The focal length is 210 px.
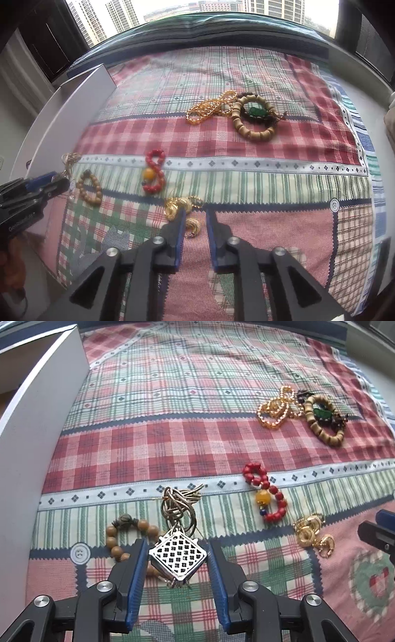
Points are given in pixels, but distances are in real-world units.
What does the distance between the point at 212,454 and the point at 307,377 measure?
30.4 centimetres

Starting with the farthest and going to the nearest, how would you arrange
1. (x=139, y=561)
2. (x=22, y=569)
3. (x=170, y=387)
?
(x=170, y=387), (x=22, y=569), (x=139, y=561)

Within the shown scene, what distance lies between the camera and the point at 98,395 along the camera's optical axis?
286mm

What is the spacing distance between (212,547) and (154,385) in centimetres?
27.4

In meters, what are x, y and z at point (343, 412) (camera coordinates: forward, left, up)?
(0.325, -0.280, 0.133)

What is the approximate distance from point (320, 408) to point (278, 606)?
1.183 ft

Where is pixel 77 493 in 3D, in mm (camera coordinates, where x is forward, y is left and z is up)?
(213, 133, -12)

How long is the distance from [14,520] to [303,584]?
0.308 metres

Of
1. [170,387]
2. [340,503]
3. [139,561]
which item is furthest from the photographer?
[170,387]

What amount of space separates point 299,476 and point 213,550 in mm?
193

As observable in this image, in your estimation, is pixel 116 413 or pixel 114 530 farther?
pixel 116 413

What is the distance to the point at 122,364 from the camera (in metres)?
0.326

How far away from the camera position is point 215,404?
29.1 cm

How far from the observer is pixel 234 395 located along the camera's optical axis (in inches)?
12.00

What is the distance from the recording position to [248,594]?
72 millimetres

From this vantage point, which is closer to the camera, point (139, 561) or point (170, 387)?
point (139, 561)

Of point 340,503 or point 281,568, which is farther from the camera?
point 340,503

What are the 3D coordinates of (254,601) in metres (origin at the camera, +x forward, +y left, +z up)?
(0.069, -0.022, -0.043)

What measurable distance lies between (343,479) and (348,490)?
1.8 centimetres

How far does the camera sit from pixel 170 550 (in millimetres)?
112

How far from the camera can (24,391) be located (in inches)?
6.13

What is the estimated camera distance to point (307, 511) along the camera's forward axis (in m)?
0.230

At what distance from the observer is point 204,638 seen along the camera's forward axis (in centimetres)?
16.1
